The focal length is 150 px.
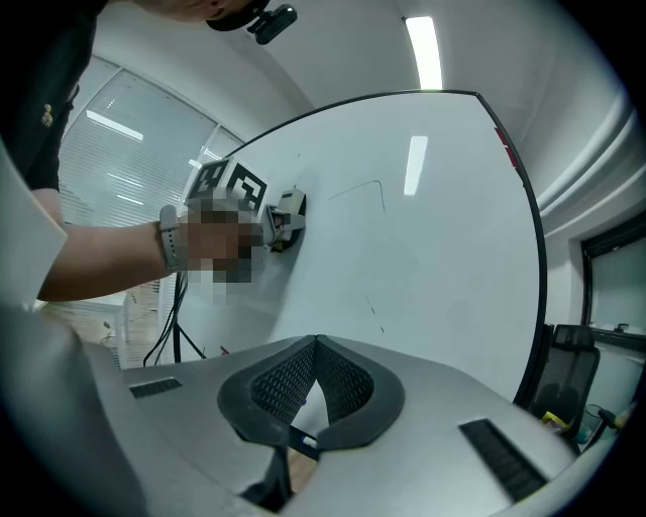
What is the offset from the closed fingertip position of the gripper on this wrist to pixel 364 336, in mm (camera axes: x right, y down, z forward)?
(76, 72, 121)

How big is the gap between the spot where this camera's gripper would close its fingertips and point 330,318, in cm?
16.1

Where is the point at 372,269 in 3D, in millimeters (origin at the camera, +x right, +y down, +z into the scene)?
(82, 16, 239)

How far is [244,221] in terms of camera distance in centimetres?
18.2

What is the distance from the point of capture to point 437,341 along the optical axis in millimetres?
177

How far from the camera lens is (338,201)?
0.937 ft

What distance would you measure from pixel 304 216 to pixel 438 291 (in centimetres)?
26.8

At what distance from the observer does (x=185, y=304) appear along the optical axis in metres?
0.551

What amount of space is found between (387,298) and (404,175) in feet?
0.714

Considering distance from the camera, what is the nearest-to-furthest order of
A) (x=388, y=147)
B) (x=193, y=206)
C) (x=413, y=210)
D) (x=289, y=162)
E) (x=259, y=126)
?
1. (x=193, y=206)
2. (x=413, y=210)
3. (x=388, y=147)
4. (x=289, y=162)
5. (x=259, y=126)

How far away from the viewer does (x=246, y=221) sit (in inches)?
7.23

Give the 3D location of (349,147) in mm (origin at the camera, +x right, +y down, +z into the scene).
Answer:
(62, -251, 296)

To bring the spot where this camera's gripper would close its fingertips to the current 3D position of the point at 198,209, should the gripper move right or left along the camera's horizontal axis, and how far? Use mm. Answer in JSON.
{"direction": "left", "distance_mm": 136}

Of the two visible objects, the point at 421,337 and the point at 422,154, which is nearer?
the point at 421,337

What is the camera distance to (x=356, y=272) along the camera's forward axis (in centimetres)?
25.0

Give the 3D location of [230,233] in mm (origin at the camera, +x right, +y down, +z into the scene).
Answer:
(-117, -33, 177)

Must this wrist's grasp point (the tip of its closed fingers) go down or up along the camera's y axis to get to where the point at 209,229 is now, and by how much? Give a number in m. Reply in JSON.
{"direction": "up", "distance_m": 0.089}

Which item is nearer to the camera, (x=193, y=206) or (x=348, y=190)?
(x=193, y=206)

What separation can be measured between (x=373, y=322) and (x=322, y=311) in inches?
3.60

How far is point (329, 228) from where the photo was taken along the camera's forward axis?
285 mm

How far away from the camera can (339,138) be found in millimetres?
315

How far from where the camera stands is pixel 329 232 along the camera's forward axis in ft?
0.930

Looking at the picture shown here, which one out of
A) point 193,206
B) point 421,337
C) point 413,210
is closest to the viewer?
point 193,206

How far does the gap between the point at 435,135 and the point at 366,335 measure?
1.315 ft

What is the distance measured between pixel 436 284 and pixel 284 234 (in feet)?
0.891

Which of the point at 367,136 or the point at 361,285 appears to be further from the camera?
the point at 367,136

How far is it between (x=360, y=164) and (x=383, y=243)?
0.574 ft
